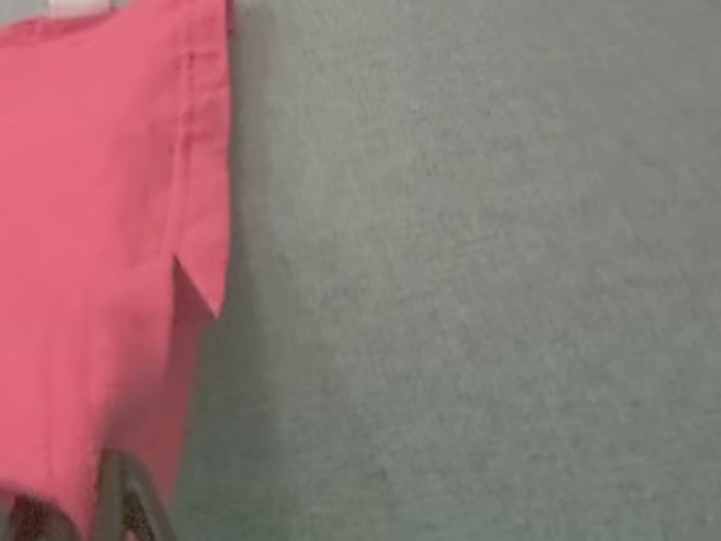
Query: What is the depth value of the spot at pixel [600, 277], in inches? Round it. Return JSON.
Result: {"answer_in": 10}
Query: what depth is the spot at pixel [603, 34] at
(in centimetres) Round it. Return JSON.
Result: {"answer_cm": 33}
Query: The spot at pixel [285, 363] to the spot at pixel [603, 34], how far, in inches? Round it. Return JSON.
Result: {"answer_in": 7}
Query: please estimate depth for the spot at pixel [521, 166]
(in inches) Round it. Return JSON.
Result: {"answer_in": 11}
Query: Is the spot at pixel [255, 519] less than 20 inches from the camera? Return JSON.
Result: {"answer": true}
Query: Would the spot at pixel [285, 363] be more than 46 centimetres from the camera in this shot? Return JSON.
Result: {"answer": false}
